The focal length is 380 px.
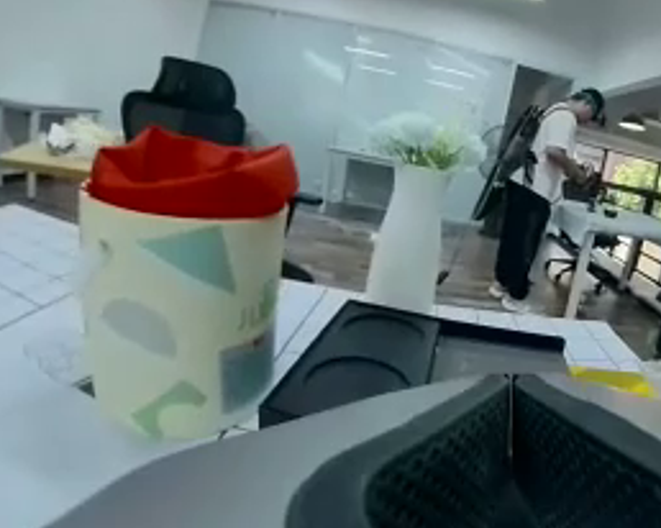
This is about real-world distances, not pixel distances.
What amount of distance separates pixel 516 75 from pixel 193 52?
440.2 cm

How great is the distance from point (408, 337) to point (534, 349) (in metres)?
0.145

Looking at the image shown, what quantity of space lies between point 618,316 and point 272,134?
4.385 metres

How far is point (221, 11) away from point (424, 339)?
5765 mm

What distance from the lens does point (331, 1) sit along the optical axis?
14.562 feet

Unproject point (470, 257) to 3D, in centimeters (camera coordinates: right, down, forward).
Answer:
(131.0, -3.5, 360.6)

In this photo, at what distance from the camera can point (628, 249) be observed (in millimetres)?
2667

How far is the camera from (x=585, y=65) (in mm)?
3845

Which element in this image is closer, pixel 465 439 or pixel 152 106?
pixel 465 439

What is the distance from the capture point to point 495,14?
3.985m

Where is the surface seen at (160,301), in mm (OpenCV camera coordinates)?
(-125, 29, 307)

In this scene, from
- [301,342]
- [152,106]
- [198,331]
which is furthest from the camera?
[152,106]

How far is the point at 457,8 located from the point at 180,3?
355.3 cm

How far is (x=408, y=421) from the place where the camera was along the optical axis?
8.9 cm

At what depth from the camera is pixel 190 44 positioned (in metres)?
4.982

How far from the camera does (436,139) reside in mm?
418

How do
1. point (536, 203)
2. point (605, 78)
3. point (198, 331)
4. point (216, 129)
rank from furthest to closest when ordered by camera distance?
point (605, 78) → point (536, 203) → point (216, 129) → point (198, 331)

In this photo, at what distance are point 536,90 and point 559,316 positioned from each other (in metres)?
3.590

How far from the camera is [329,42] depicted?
4577 millimetres

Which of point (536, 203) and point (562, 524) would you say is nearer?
point (562, 524)

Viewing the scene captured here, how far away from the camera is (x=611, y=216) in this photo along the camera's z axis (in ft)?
6.968

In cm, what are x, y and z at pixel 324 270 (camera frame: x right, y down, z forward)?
(-4.7, 4.6, 295.3)

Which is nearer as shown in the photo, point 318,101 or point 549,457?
point 549,457
